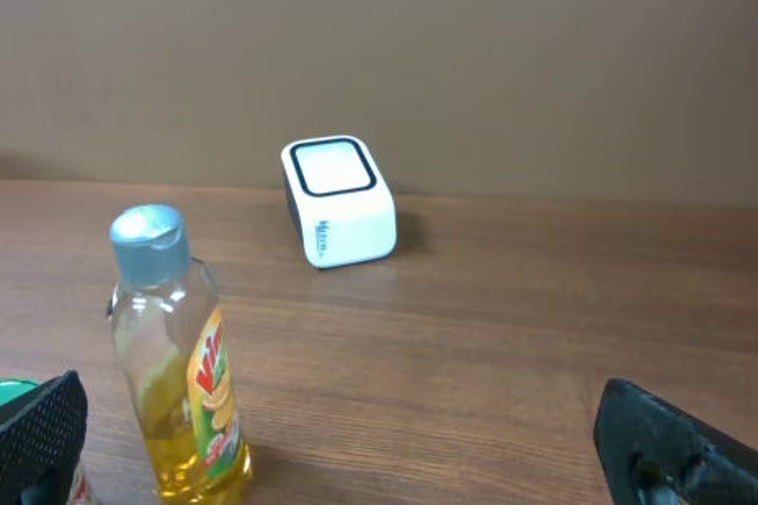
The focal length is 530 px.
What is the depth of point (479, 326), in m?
0.41
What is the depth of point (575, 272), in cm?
46.7
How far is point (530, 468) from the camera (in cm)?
29.3
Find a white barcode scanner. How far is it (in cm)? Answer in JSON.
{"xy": [340, 201], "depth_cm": 48.1}
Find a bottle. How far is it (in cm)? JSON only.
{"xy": [167, 319], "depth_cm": 22.6}
